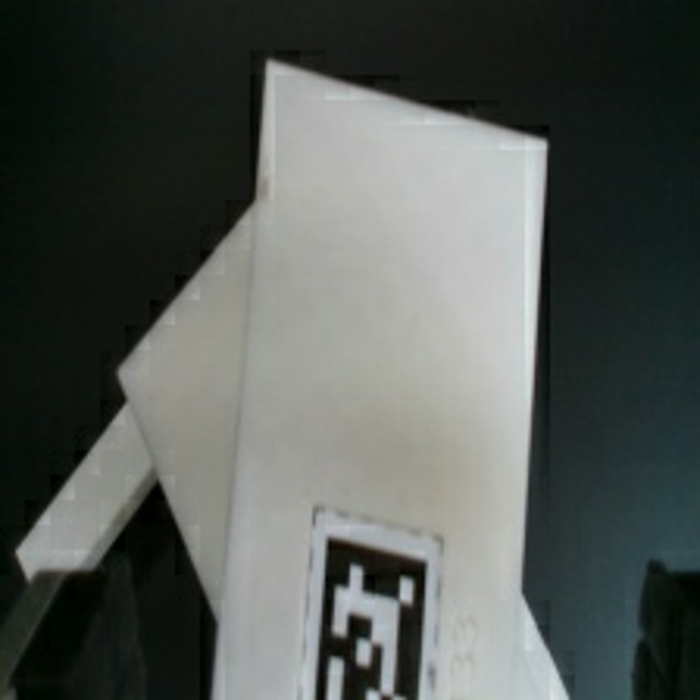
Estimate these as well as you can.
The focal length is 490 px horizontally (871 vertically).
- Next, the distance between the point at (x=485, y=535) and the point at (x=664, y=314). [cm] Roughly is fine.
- About 24cm.
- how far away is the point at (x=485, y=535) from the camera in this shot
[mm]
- About 96mm.
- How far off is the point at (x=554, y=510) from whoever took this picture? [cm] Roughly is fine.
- About 27cm.
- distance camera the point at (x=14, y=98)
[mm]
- About 256mm.
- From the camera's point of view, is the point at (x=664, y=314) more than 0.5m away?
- No.
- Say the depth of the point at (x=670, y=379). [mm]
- About 279mm.
